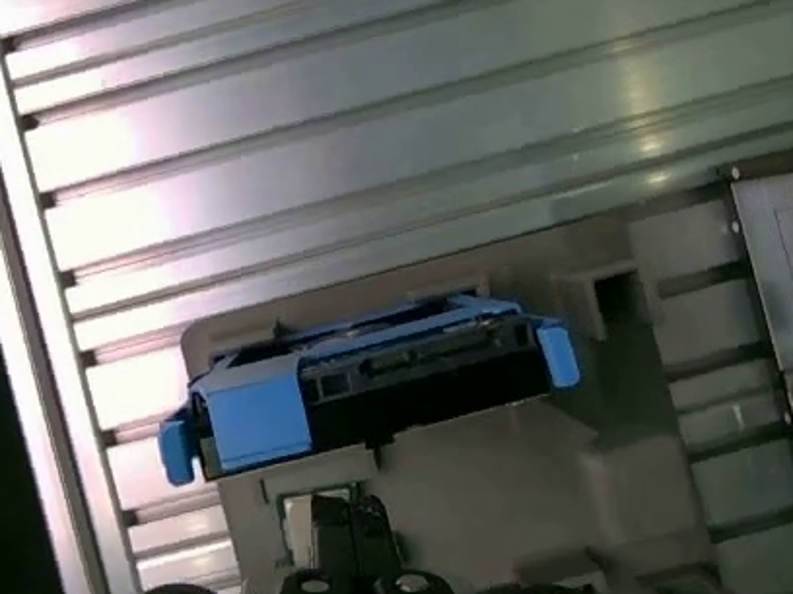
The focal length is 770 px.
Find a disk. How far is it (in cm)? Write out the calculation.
Location: (362, 383)
Endpoints: (160, 431), (570, 330)
Apparent size = √((570 - 160)² + (431 - 330)²) = 422 px
Real size ≈ 11.3 cm
Distance = focal length · real size / apparent size = 770 · 11.3 / 422 = 20.6 cm
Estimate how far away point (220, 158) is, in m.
0.377
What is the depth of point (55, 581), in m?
1.191
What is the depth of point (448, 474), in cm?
36.1
